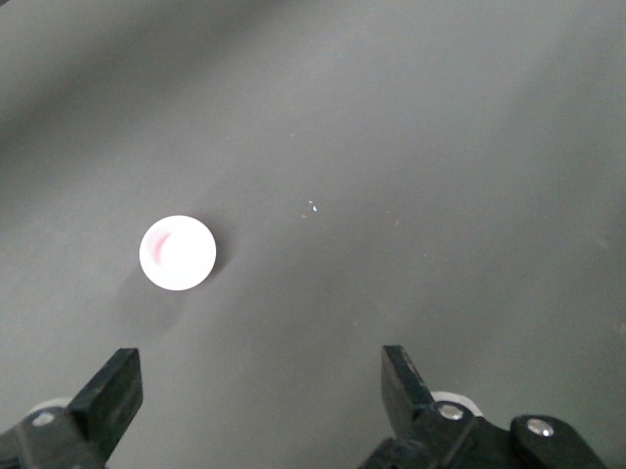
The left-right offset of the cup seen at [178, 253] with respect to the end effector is 123 mm to the left.
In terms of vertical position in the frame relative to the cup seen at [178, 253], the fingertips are further down.
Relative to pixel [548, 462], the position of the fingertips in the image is higher.
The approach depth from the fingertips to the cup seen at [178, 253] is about 333 mm.
